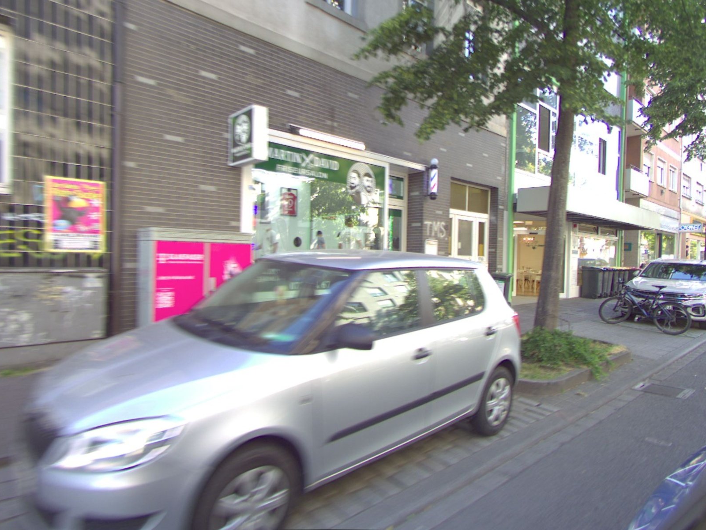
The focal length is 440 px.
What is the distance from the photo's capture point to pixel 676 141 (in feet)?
81.7

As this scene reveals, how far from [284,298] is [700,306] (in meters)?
10.8

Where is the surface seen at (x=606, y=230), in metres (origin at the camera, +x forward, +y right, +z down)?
(17.69, 9.85, -1.28)

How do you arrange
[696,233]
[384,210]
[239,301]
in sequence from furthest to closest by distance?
[696,233] > [384,210] > [239,301]

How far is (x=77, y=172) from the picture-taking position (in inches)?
197

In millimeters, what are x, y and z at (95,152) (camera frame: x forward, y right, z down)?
(5118, -3117, -1306)

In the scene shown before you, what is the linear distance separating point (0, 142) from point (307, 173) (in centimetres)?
418

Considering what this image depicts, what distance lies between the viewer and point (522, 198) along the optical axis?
1200 cm

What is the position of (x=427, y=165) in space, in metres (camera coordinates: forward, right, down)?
(9.69, 1.62, -2.09)

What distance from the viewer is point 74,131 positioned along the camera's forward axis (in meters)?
4.97

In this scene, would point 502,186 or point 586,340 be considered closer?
point 586,340

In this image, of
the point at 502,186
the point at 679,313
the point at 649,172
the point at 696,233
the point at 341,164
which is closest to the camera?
the point at 341,164

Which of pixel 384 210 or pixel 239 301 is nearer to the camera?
pixel 239 301

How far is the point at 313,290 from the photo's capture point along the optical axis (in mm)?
2899

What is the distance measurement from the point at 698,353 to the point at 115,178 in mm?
9257

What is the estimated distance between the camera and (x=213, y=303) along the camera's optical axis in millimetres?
2969

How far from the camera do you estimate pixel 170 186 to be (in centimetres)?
580

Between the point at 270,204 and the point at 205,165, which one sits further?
the point at 270,204

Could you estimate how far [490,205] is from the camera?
12.1m

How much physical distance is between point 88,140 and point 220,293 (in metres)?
3.40

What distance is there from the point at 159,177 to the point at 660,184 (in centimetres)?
2524

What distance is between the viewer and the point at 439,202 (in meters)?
10.0

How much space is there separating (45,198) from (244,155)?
8.32 feet
